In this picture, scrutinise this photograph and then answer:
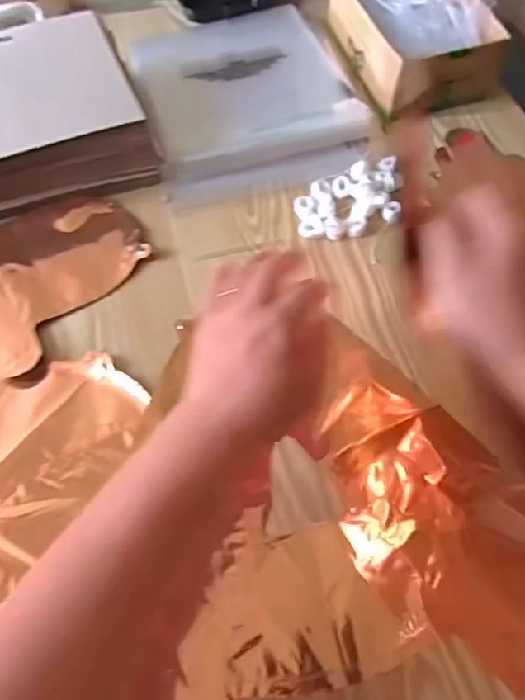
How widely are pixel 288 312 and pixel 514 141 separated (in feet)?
1.296

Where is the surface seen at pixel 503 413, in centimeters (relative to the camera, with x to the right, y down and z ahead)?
(12.2, 3.2, 27.7)

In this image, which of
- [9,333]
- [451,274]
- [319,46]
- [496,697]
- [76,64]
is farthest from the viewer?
[319,46]

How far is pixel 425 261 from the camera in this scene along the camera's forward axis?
30.1 centimetres

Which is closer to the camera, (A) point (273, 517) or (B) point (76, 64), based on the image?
(A) point (273, 517)

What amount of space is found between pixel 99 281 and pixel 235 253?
0.124 meters

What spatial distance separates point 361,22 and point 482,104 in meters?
0.158

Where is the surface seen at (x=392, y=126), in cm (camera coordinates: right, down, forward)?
(14.3, -24.6, 60.3)

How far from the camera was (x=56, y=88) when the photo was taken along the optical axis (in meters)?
0.521

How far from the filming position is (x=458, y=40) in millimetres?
567

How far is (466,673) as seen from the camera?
0.350m

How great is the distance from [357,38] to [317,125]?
0.392 ft

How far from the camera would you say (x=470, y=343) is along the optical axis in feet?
0.930

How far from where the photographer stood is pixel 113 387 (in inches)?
17.25

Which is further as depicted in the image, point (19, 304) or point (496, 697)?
point (19, 304)

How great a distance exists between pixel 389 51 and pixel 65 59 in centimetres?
31.6

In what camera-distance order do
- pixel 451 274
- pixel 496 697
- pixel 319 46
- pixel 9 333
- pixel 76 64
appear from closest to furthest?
pixel 451 274 < pixel 496 697 < pixel 9 333 < pixel 76 64 < pixel 319 46

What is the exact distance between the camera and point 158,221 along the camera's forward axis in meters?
0.525

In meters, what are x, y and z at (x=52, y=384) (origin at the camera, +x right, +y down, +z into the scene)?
(-0.167, 0.027, 0.449)

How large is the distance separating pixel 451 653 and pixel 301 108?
51.1cm

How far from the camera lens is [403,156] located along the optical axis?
576 millimetres

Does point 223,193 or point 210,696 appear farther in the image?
point 223,193

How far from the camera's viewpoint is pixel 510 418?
27.5 cm
